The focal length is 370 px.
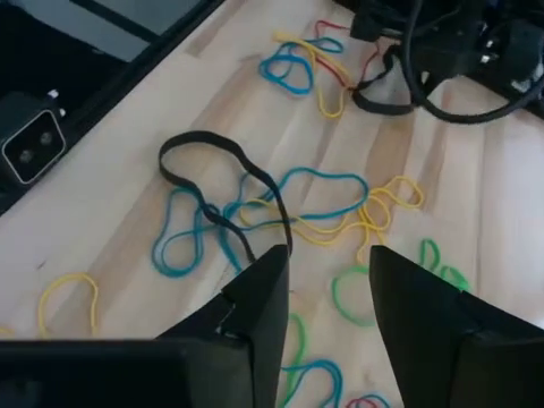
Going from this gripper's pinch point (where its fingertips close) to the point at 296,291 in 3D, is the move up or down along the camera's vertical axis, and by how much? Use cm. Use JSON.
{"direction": "down", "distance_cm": 5.1}

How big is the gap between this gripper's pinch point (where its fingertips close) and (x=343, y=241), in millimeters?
224

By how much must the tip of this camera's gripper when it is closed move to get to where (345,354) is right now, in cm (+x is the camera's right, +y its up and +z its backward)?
(3.6, -9.7, -17.0)

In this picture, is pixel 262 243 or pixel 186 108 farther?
pixel 186 108

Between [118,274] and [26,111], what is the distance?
4.76 inches

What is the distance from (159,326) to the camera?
25.6 centimetres

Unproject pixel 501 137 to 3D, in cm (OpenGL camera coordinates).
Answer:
(31.0, 9.0, -47.1)

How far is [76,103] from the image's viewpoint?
0.322 meters

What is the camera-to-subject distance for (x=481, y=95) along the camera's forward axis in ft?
1.670

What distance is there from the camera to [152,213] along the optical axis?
295 mm

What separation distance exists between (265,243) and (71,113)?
19.1 centimetres

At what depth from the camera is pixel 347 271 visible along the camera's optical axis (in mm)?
313

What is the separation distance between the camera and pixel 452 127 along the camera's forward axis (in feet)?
1.483

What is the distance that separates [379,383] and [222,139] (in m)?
0.239

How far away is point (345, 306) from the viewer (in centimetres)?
29.7

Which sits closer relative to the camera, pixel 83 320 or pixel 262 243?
pixel 83 320

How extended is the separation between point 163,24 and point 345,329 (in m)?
0.356

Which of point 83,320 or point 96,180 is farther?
point 96,180

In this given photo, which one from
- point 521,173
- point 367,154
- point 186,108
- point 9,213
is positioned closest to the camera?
point 9,213

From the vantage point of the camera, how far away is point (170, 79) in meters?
0.366

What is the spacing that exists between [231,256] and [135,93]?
178 mm

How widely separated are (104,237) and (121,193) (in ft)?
0.126

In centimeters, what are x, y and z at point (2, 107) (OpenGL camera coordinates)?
(-16.9, 6.1, -24.5)

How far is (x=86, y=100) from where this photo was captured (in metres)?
0.327

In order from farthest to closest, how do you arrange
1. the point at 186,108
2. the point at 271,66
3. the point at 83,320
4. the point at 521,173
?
1. the point at 521,173
2. the point at 271,66
3. the point at 186,108
4. the point at 83,320

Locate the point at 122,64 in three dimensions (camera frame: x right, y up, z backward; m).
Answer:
(-0.139, 0.132, -0.358)

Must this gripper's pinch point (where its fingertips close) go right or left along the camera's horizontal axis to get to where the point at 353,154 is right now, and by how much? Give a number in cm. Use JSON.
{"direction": "right", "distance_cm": 6.5}
